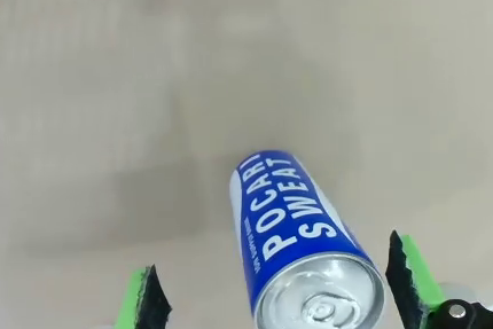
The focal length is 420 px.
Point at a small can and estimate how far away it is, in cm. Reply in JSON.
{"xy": [313, 284], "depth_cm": 14.6}
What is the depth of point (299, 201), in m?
0.19
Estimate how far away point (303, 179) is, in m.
0.21
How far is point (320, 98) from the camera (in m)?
0.26
